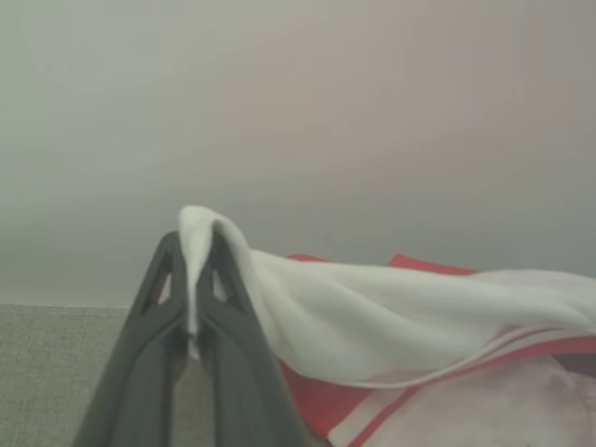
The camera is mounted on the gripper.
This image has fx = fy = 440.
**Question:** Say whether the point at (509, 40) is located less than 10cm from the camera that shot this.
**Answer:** nope

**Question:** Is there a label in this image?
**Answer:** nope

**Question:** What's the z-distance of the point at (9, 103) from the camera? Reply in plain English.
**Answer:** About 28.6cm.

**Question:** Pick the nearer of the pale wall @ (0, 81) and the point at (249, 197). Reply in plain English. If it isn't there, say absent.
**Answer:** That's the pale wall @ (0, 81).

